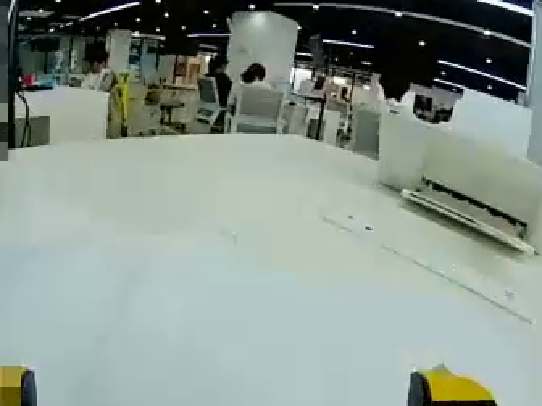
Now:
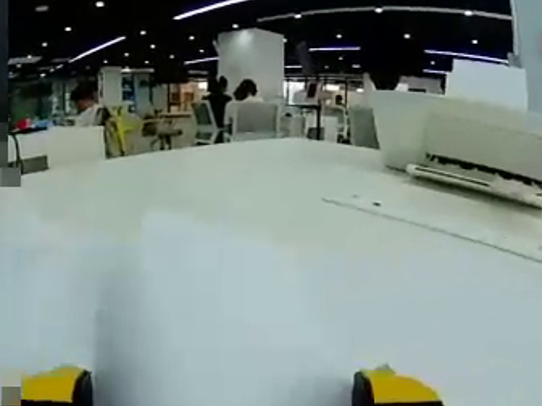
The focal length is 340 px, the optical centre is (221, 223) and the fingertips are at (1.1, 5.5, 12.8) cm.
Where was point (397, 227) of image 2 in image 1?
[382, 256]
